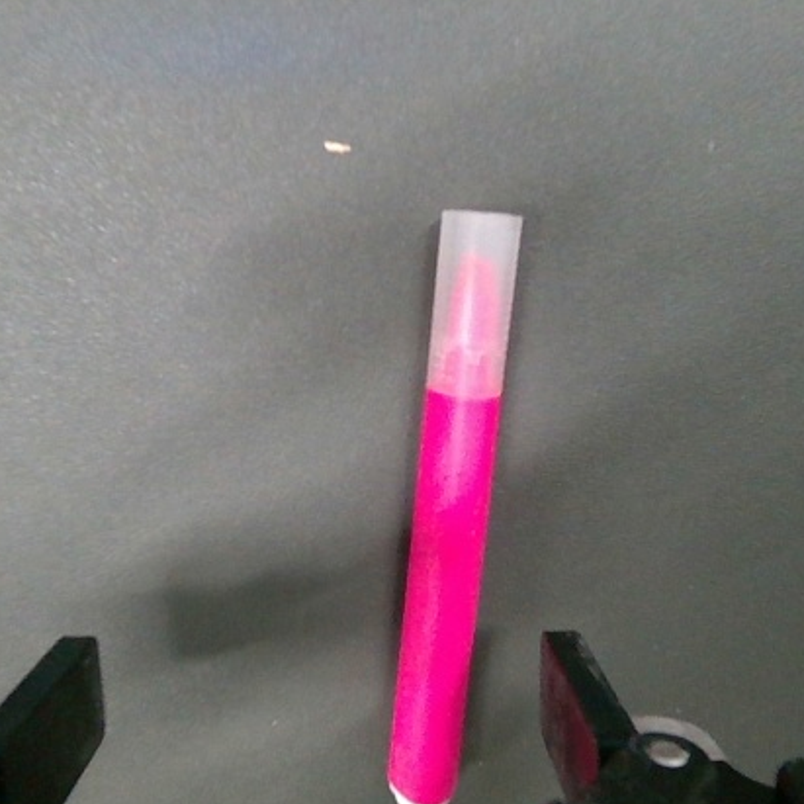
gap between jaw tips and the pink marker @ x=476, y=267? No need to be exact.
roughly 9 centimeters
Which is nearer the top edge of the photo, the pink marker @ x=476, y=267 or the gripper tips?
the pink marker @ x=476, y=267
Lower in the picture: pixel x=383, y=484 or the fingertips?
the fingertips
